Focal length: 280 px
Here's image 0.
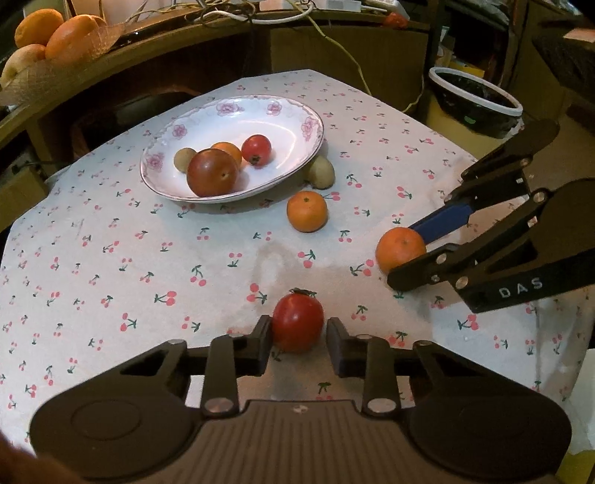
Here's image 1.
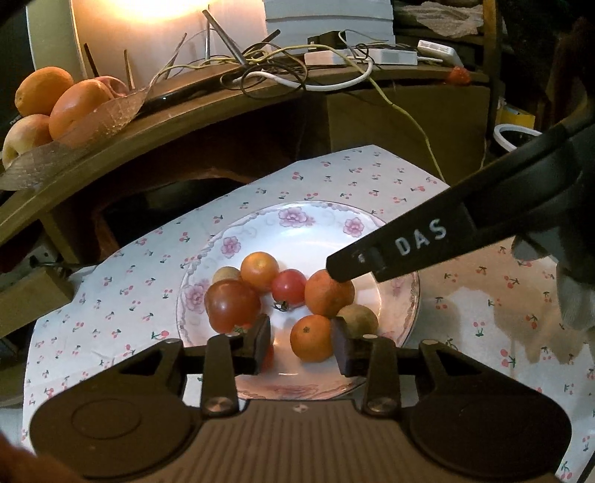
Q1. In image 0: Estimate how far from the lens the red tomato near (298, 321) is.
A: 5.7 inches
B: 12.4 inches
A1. A

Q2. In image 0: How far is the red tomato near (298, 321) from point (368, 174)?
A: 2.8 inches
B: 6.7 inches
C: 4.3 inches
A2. B

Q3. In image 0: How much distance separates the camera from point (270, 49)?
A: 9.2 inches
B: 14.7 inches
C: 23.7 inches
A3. B

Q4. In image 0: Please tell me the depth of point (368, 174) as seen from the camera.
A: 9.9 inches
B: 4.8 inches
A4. A

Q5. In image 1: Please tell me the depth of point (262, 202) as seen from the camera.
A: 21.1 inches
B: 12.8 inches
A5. B

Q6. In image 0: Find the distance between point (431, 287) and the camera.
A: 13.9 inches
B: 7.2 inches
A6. B

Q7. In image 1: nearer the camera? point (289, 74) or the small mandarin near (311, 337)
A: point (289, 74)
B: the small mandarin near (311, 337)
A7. B

